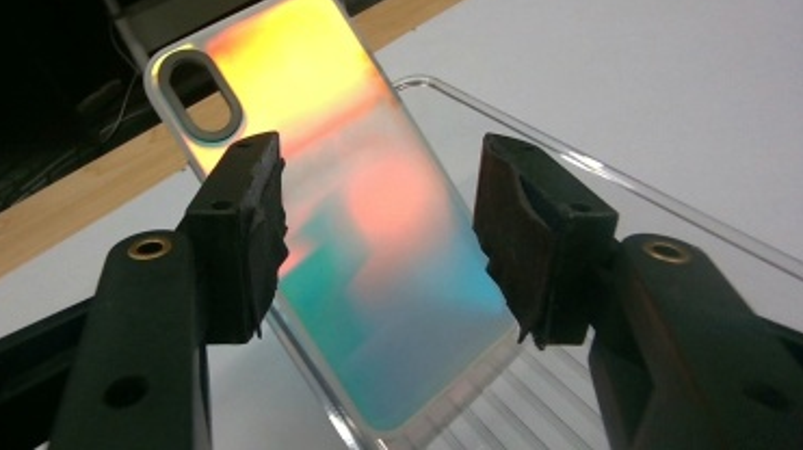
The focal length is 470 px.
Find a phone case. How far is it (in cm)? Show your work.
Pixel: (390, 314)
Opposite edges: (234, 18), (452, 417)
Apparent size = √((452 − 234)² + (417 − 18)²) = 455 px
Real size ≈ 15.6 cm
Depth = focal length × real size / apparent size = 470 × 15.6 / 455 = 16.1 cm
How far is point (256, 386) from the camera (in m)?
0.182
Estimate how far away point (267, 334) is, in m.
0.197
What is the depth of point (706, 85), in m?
0.256
